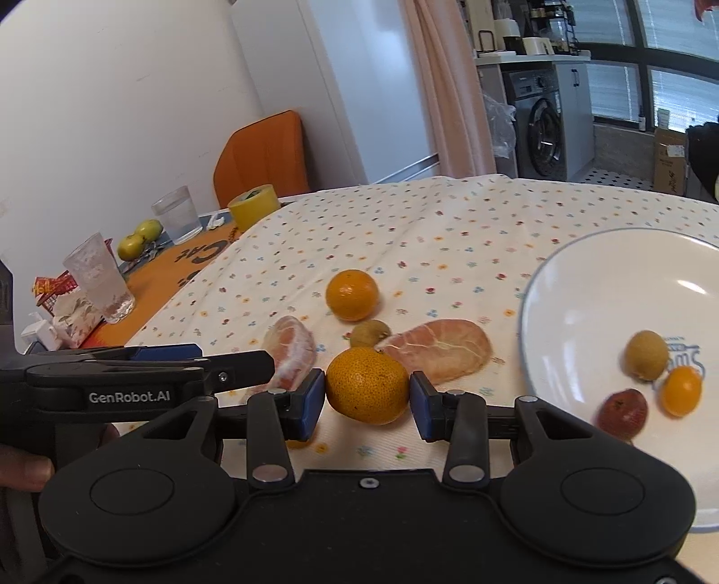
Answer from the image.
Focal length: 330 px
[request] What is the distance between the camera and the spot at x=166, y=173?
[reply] Approximately 1027mm.
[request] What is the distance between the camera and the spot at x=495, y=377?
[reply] Approximately 177mm.
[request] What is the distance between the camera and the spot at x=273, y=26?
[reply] Approximately 779mm.
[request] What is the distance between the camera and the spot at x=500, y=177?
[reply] Approximately 407mm.
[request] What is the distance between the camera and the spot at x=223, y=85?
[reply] Approximately 1021mm.
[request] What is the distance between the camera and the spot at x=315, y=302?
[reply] Approximately 284mm.
